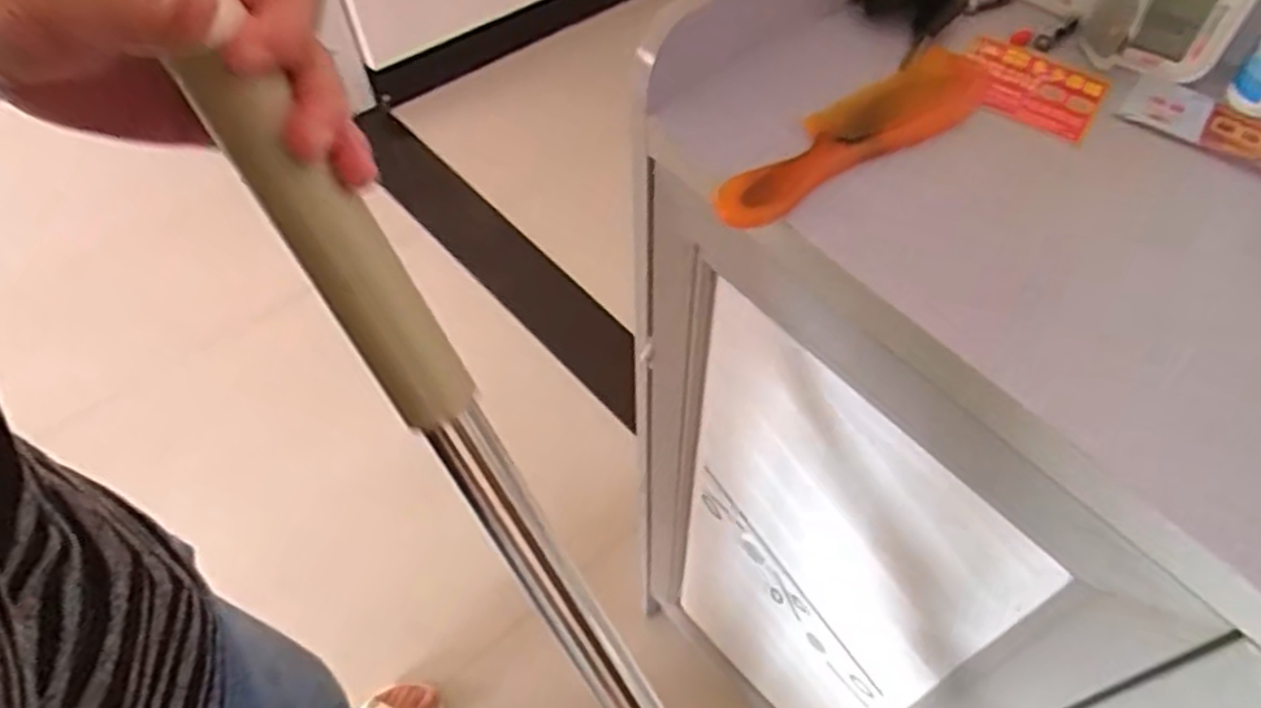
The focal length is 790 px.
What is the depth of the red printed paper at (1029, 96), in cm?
49.2
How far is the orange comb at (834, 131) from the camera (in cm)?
45.0
